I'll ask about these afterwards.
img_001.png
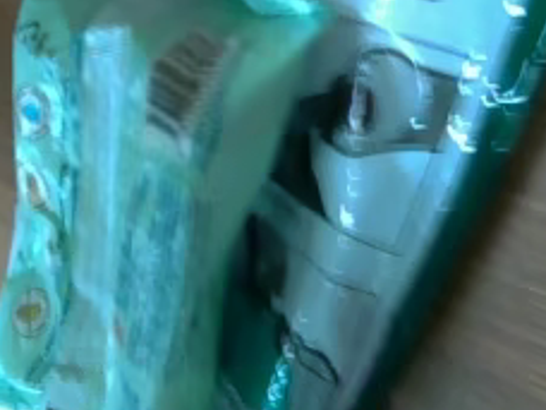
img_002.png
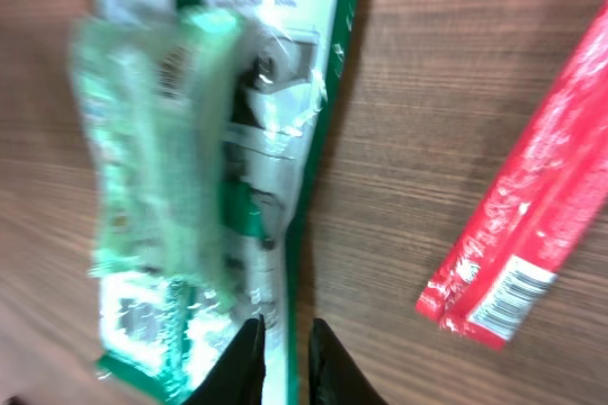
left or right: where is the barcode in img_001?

left

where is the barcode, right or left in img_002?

right

